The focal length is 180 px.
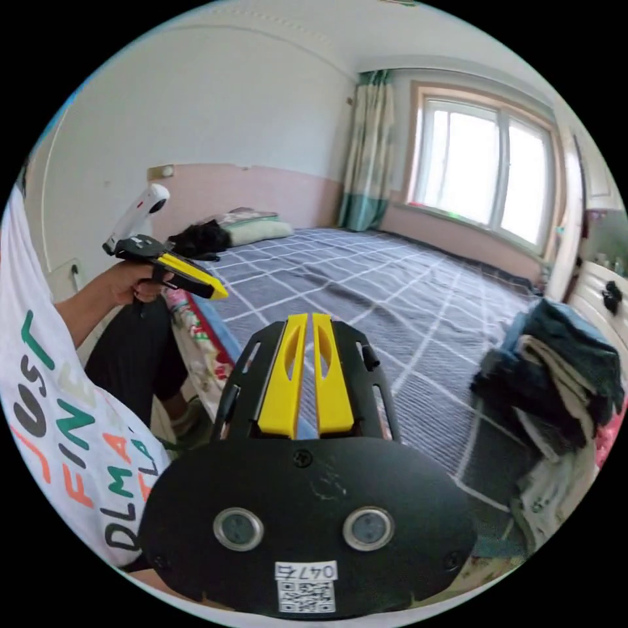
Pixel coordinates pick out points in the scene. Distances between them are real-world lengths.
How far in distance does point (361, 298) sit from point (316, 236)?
887mm

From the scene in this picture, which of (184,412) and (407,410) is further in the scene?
(184,412)

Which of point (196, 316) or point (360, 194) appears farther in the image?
point (360, 194)

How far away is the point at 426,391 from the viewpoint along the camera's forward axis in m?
0.276

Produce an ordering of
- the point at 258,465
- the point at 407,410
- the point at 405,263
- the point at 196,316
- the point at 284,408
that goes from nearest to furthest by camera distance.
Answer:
the point at 258,465 < the point at 284,408 < the point at 407,410 < the point at 196,316 < the point at 405,263

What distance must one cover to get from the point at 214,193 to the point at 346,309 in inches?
46.18

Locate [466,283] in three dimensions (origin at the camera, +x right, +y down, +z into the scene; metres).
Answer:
(0.846, -0.187, 0.819)

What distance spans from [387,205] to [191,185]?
5.618ft

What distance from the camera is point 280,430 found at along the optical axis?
0.057 meters

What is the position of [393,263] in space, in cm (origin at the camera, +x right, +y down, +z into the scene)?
(40.0, -27.6, 87.6)

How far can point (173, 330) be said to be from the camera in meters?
0.373

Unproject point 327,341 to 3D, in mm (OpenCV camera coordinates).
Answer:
(6, 13, 97)

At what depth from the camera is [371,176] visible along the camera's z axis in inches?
54.73

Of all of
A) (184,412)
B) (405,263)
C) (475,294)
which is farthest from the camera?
(405,263)

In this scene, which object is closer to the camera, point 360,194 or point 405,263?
point 405,263

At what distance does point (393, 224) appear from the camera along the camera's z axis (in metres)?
1.617

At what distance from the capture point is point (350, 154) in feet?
4.540

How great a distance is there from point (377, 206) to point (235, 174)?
133.3 centimetres

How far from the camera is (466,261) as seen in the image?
4.108 ft

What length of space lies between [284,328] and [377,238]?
165.5cm

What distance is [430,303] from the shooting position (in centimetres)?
56.8

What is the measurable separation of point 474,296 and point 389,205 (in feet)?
4.410

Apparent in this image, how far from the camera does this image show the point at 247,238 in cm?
89.9
